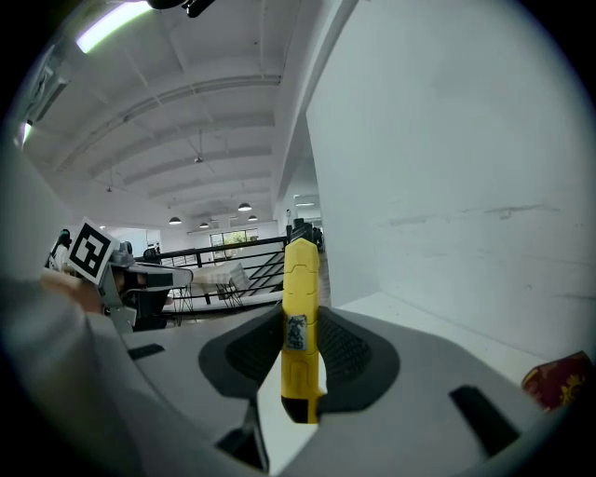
In this picture, how far from the camera is the spot at (185, 234)? Use feet. Answer in JSON.
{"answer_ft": 17.1}
What's the camera depth reading for the spot at (365, 242)? Use feet. Answer in JSON.
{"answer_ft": 2.0}
Which sits further from the lens, the spot at (215, 202) or the spot at (360, 249)? Answer in JSON.
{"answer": "spot at (215, 202)"}
How much distance lies between the spot at (185, 234) and the spot at (215, 202), point to point? Use feet. Answer in JSON.
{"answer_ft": 6.8}
Give the depth of the spot at (189, 125) relative to the camera. Use feet. Answer in JSON.
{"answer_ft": 7.0}
Using depth, how far is the spot at (365, 242) from the spot at (360, 249)? Use feet. Answer in JSON.
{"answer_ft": 0.2}
I want to know how far the spot at (210, 242) is from the spot at (189, 125). Use feet. Answer in JSON.
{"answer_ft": 14.5}
